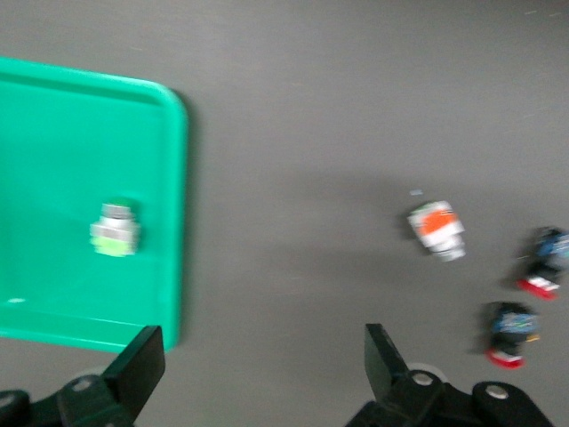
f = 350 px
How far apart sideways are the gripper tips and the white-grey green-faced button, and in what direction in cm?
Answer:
17.8 left
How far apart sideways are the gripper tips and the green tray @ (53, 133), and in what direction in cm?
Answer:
24.7 left
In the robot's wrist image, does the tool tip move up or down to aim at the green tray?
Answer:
up
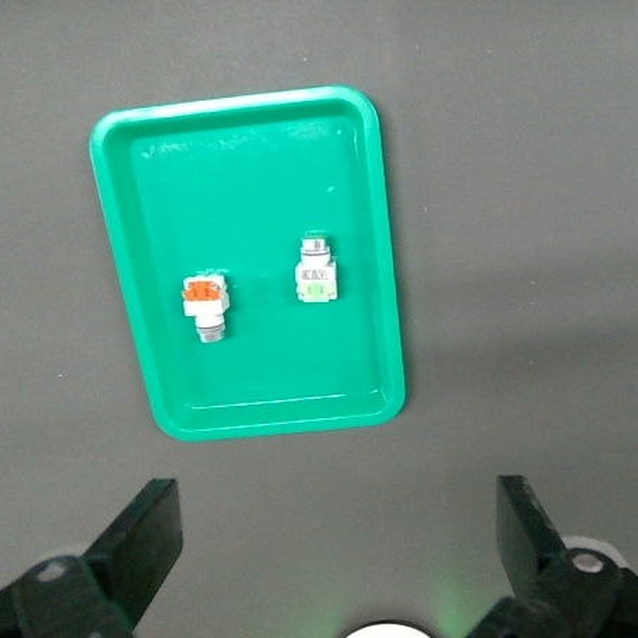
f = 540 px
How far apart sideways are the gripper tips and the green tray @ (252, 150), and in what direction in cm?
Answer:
10.6 left
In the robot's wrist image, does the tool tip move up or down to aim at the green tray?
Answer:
up
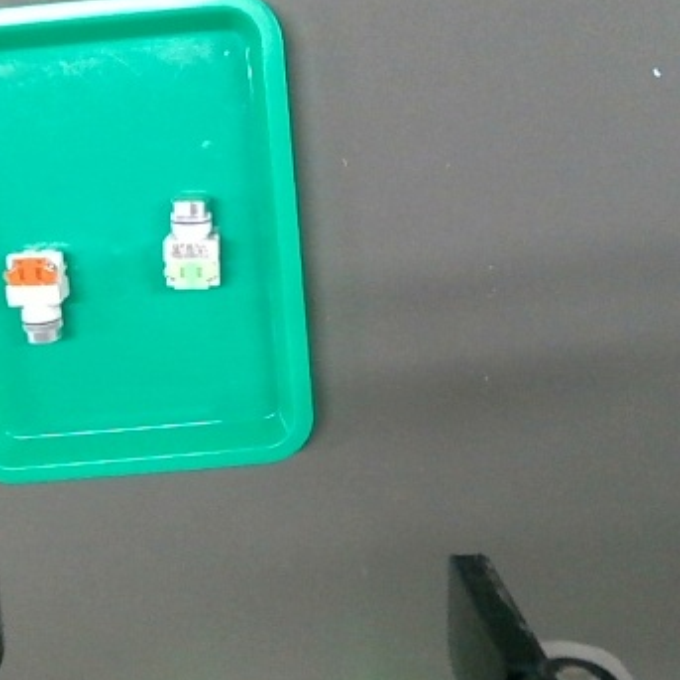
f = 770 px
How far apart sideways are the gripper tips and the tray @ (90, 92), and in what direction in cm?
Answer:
11.7 left
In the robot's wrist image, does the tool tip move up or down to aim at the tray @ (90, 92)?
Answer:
up
